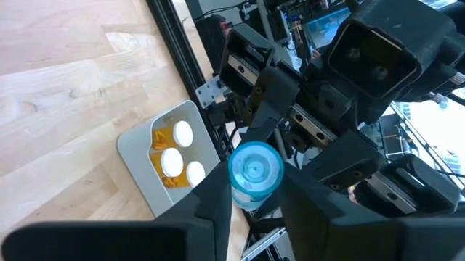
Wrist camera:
### The gripper is over the bottle located at (256, 164) and must go to the white cap located at (183, 135). Which way across the image should it move, right or left?
left

### If two balls were rolled at equal speed straight from the camera, one to the bottle located at (256, 164) and one to the white cap located at (183, 135), which object would be hit later, the white cap located at (183, 135) or the bottle located at (256, 164)?
the white cap

### If the robot finishes with the white cap located at (183, 135) and moves on to the bottle located at (256, 164), is its sideways motion in the image to the right or left?
right

